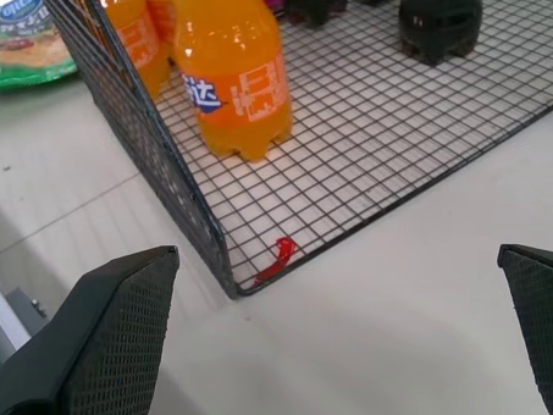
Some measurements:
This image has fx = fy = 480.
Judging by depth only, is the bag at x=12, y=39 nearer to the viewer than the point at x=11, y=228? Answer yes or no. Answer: No.
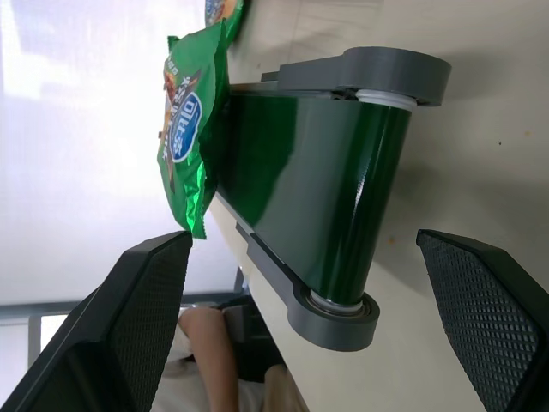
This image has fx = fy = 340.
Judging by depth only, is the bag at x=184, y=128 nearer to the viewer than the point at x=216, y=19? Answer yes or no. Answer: Yes.
